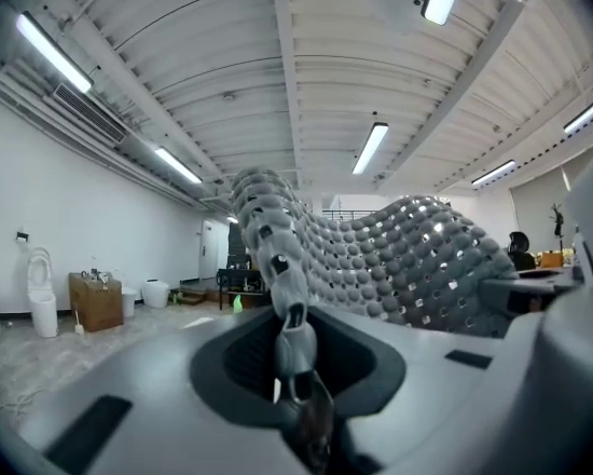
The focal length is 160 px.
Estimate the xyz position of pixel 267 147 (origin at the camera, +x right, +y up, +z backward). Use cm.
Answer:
(-36.0, 113.6, -185.4)

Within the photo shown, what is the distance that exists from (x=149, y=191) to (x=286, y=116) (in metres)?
2.780

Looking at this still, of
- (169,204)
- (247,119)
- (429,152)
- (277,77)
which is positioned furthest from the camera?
(169,204)

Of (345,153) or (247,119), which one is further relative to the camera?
(345,153)

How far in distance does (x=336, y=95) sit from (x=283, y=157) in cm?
111.5

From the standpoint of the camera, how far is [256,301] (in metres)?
2.738

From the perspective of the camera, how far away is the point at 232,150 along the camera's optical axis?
1.867m

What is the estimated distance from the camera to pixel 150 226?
235.4 centimetres

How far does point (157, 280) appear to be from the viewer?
2.477m

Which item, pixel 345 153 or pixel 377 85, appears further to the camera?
pixel 345 153

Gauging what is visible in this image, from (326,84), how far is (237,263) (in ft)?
9.817

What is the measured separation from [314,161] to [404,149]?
1274 millimetres

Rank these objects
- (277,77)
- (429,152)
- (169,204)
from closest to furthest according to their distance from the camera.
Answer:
(277,77), (429,152), (169,204)

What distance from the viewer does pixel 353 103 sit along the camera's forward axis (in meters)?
1.176

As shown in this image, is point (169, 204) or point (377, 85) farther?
point (169, 204)

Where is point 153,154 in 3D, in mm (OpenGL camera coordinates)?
(-2004, 1132, -1656)

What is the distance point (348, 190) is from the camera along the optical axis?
295.3cm

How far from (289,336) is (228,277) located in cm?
294.9

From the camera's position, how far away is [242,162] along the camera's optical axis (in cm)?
216.3

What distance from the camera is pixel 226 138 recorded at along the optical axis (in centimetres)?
163.3

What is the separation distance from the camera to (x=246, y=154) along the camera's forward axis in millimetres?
1982

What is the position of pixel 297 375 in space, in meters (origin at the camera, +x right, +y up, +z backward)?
(0.001, -0.078, -0.077)

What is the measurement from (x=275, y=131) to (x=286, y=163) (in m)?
0.675
